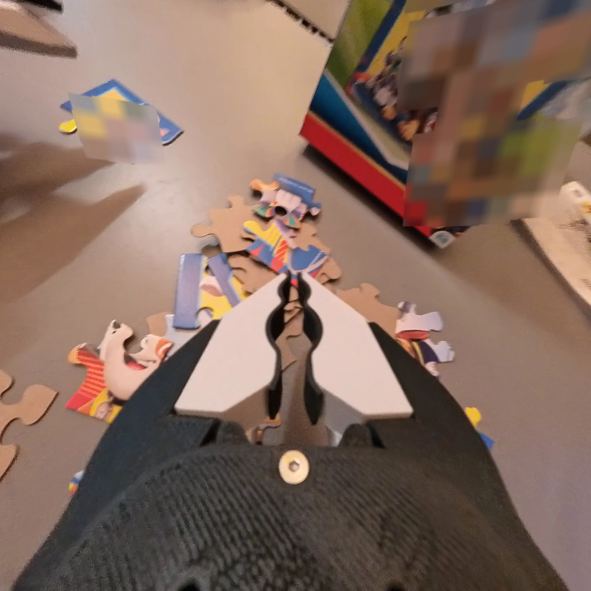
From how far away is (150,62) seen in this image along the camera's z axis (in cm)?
26.0

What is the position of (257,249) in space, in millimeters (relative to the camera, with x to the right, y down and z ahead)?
(-31, -37, 200)

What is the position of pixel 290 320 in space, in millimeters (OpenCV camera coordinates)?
(-4, 20, 197)

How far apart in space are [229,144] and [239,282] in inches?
5.78

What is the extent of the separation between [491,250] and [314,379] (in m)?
0.284

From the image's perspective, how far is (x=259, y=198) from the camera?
0.232 m

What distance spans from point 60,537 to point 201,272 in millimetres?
167

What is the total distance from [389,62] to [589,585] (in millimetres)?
400

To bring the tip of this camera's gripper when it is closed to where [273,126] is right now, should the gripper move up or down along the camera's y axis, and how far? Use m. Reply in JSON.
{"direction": "up", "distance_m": 0.164}

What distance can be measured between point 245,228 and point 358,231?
10.8 centimetres

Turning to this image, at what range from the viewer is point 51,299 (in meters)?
0.173

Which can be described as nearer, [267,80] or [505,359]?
[505,359]

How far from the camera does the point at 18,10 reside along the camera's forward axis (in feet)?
0.456

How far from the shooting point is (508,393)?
0.212 m

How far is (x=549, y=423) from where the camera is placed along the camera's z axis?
0.687ft

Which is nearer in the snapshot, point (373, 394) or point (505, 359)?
point (373, 394)

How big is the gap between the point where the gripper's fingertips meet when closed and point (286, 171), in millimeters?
144

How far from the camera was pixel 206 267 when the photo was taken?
20.0 centimetres

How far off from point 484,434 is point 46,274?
0.352m

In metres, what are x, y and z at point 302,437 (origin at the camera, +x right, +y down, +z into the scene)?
(0.005, 0.099, 0.173)

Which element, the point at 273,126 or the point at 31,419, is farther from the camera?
the point at 273,126

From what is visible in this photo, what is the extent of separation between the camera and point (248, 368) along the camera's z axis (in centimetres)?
7.5

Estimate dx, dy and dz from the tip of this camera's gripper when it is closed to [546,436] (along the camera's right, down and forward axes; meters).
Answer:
(0.207, 0.131, 0.052)

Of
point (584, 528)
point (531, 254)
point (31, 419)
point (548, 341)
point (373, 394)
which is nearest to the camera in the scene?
point (373, 394)

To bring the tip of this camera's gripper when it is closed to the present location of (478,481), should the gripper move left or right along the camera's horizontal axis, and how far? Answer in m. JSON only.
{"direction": "right", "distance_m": 0.038}

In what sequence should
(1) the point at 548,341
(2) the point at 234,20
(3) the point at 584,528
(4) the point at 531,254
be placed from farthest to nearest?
(2) the point at 234,20
(4) the point at 531,254
(1) the point at 548,341
(3) the point at 584,528

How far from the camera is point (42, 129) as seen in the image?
213 millimetres
